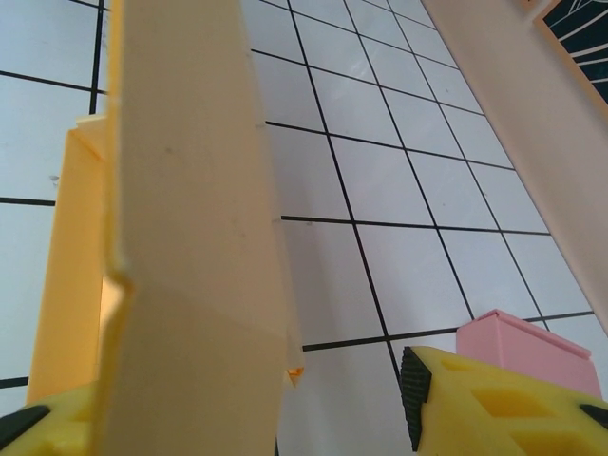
**Question:** hey which is further back, the surface at 462,74 or the surface at 331,210
**Answer:** the surface at 462,74

**Question:** Which of these two is further from the camera: the surface at 573,300, the surface at 565,77?
**Answer:** the surface at 565,77

**Question:** Camera-to-surface at 551,50 range? [inches] Roughly is fine. Write numbers in words.
**Answer:** twenty inches

**Question:** Depth of the surface at 288,109 from the viewer? [inches] Roughly is fine. Write numbers in words.
**Answer:** fourteen inches

